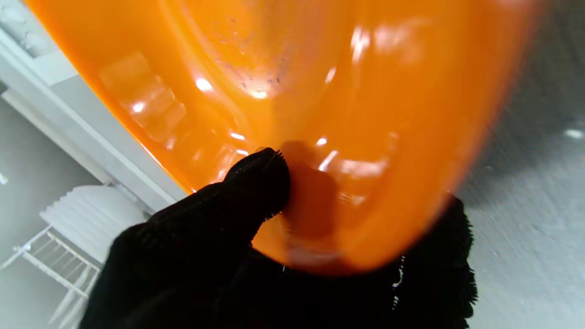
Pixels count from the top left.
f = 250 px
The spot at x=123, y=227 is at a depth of 332mm.
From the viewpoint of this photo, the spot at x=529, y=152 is 76mm away.
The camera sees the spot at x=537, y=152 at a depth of 74mm.
